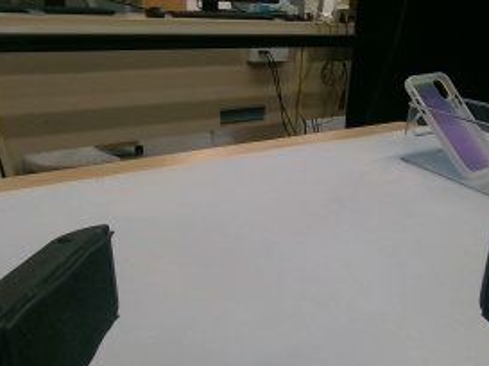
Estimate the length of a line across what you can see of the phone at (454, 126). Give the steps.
True size ≈ 14.7 cm
Edge pixels: (421, 75), (485, 173)
Apparent size = √((485 − 421)² + (173 − 75)²) = 117 px
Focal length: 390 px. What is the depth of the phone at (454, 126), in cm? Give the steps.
Distance = focal length × true size ÷ apparent size = 390 × 14.7 ÷ 117 = 49.0 cm
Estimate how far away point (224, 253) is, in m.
0.301
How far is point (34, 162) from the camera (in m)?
1.613
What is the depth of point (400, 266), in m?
0.293
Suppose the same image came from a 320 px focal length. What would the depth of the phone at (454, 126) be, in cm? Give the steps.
Distance = focal length × true size ÷ apparent size = 320 × 14.7 ÷ 117 = 40.2 cm
